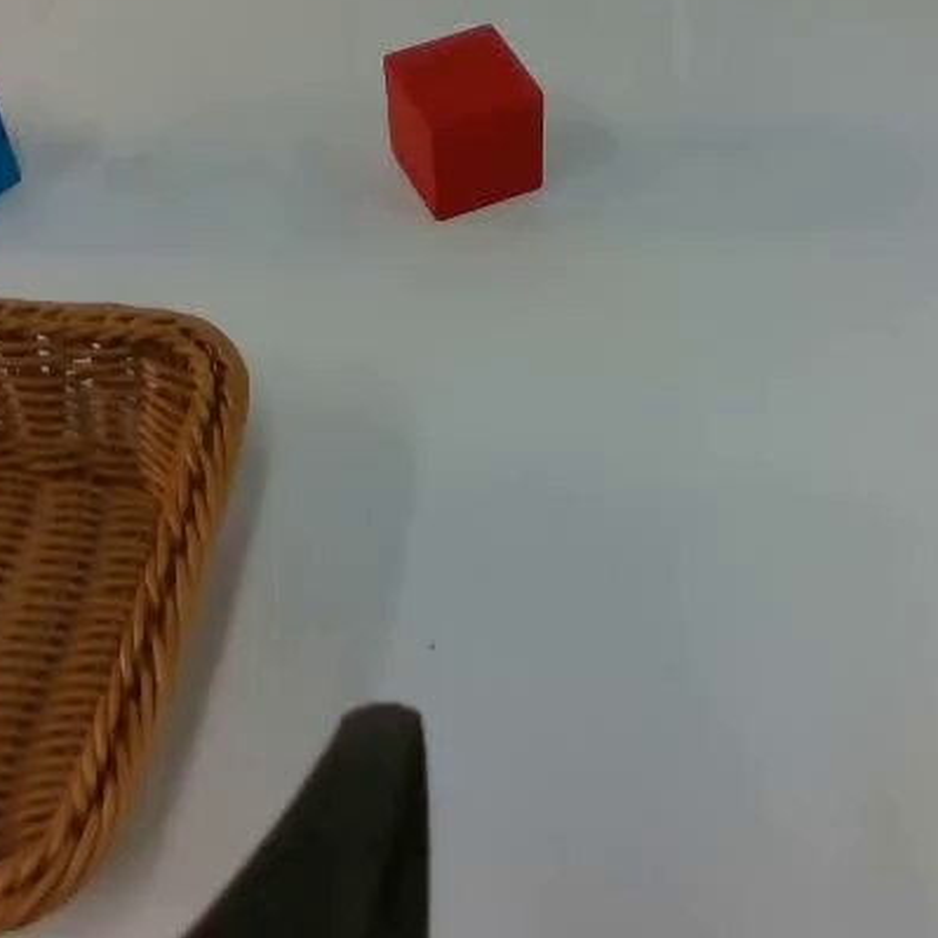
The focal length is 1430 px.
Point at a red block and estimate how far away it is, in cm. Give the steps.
Pixel: (461, 99)
Edges: (440, 37), (493, 203)
Size in the image = √((493 - 440)² + (203 - 37)²) = 174 px
True size ≈ 6.8 cm
Distance = focal length × true size / size in the image = 1430 × 6.8 / 174 = 55.9 cm
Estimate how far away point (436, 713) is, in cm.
43.3
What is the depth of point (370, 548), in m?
0.472
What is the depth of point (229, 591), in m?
0.461
